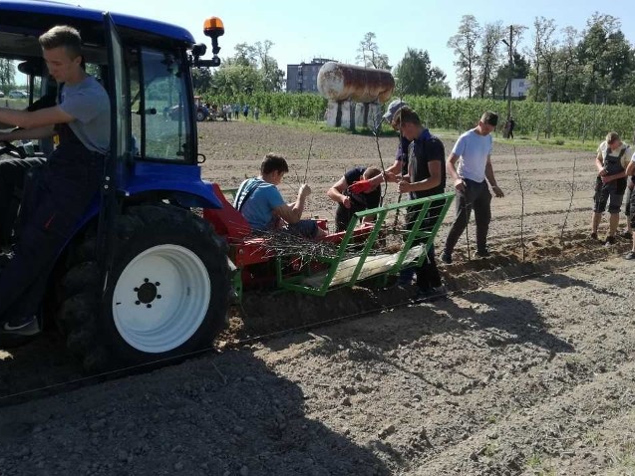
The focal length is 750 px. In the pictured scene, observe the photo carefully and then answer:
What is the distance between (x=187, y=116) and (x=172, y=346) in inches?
60.4

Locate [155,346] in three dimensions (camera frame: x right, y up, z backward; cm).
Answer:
(-103, -69, -479)

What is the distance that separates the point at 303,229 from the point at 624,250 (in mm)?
5442

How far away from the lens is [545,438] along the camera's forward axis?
4.19 meters

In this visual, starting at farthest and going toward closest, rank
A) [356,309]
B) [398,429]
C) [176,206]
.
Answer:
1. [356,309]
2. [176,206]
3. [398,429]

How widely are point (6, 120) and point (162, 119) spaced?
1.15 metres

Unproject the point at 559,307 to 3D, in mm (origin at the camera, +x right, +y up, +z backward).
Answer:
(2230, -638, -6866)

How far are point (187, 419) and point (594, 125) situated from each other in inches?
1722

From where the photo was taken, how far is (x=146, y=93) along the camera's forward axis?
4.84 m

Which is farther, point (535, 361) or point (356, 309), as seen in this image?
point (356, 309)

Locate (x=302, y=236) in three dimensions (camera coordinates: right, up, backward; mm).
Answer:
(-125, 12, -6312)

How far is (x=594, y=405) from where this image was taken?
4.67 metres

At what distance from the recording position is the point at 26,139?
4510mm

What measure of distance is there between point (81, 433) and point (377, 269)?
3268mm

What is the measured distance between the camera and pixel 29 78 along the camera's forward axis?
16.6ft

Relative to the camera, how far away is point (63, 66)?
398cm

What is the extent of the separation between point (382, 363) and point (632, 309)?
303 centimetres

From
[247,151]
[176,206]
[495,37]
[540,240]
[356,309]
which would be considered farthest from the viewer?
[495,37]

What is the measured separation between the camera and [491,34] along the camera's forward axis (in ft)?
200

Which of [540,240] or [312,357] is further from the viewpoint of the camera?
[540,240]

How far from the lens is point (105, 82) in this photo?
4840 millimetres

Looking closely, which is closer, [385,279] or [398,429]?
[398,429]

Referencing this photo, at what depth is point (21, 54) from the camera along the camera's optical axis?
4.84 m
